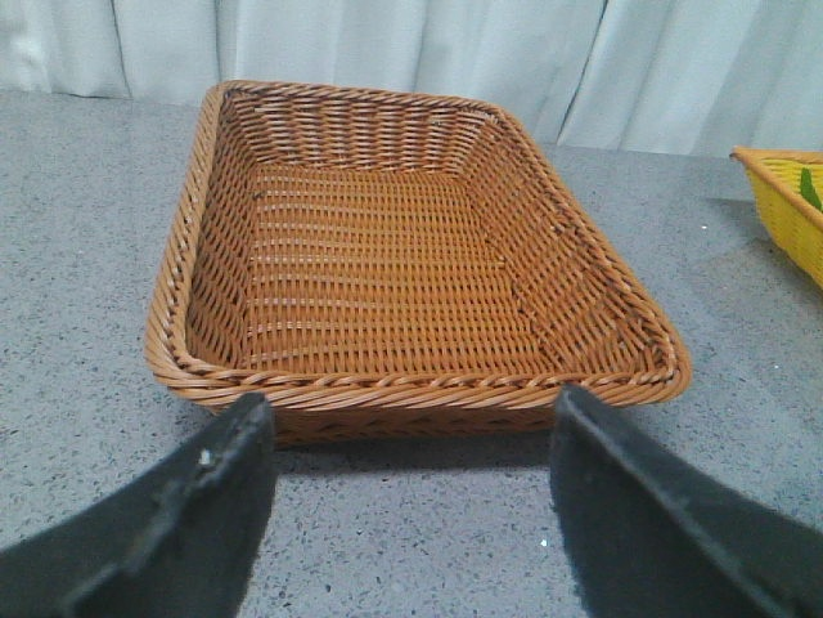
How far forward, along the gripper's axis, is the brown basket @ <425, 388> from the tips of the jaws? Approx. 13 centimeters
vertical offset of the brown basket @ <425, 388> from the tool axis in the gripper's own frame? Down 6 centimeters
